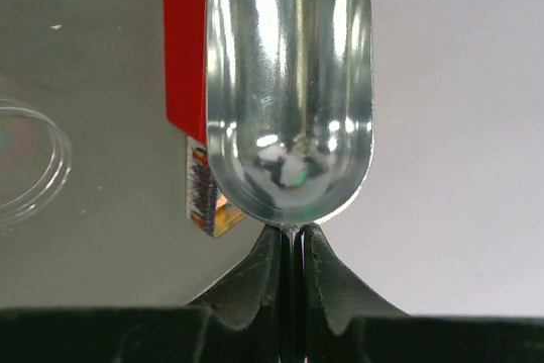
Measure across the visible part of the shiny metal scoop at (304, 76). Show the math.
Real span ≈ 5.0 cm
Edge pixels: (207, 78), (371, 76)
Span in pixels = √((371 - 207)² + (78 - 76)²) = 164 px
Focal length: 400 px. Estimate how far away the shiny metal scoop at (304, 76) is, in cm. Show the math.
Distance = focal length · real span / span in pixels = 400 · 5.0 / 164 = 12.2 cm
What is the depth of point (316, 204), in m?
0.123
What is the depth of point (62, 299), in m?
0.439
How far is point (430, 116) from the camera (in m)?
0.574
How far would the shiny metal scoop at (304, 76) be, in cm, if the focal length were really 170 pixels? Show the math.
Distance = focal length · real span / span in pixels = 170 · 5.0 / 164 = 5.2 cm
